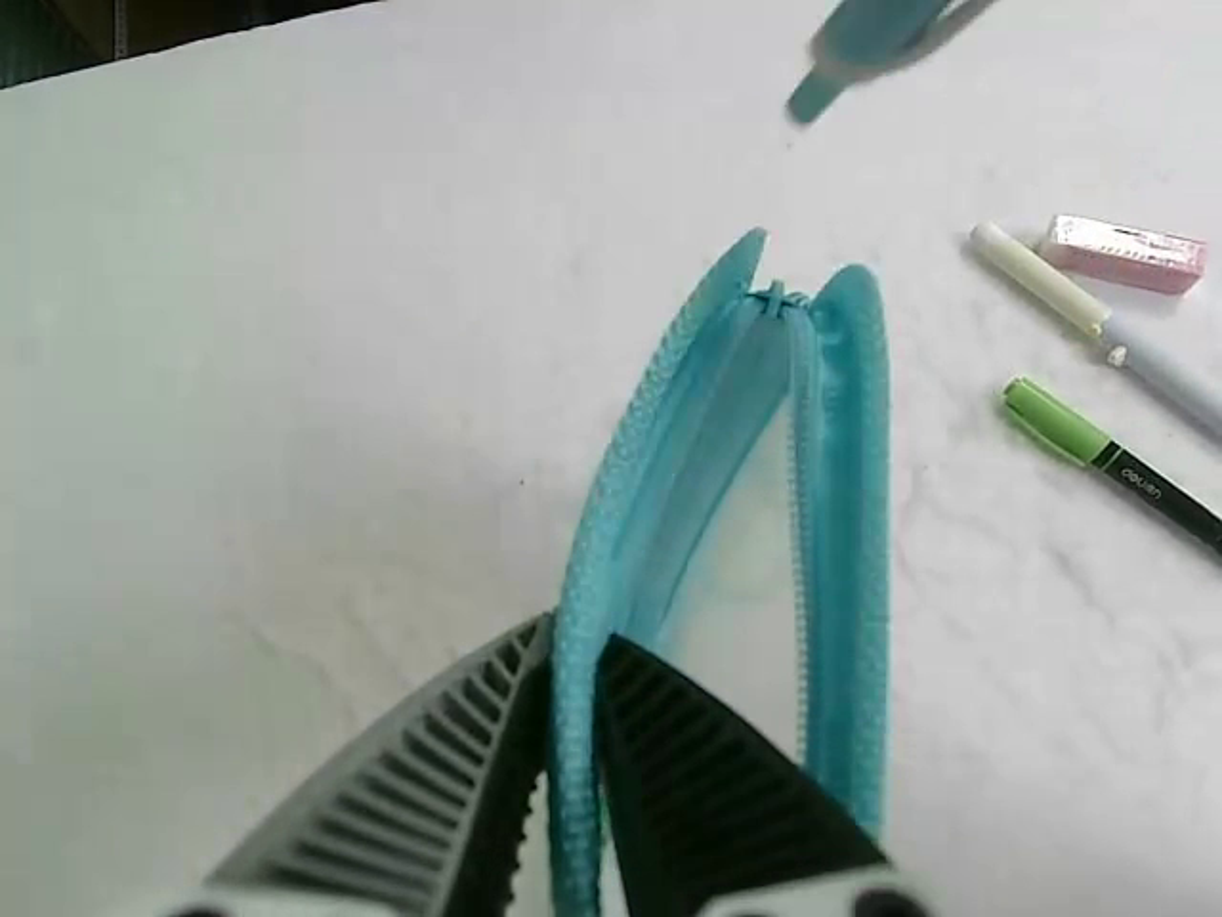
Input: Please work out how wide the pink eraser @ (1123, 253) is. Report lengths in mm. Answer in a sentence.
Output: The pink eraser @ (1123, 253) is approximately 24 mm in width.
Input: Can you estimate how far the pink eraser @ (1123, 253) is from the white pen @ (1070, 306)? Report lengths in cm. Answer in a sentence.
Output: In the real scene, the white pen @ (1070, 306) and the pink eraser @ (1123, 253) are separated by 2.9 cm, point to point.
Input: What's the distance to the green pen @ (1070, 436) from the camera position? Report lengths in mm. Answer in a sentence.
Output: Looking through the camera, the green pen @ (1070, 436) is about 326 mm away.
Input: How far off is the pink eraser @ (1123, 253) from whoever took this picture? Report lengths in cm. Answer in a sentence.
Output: The pink eraser @ (1123, 253) is at a depth of 34.8 cm.
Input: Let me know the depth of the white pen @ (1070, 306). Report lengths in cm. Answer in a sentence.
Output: The white pen @ (1070, 306) lies at roughly 35.2 cm from the camera.
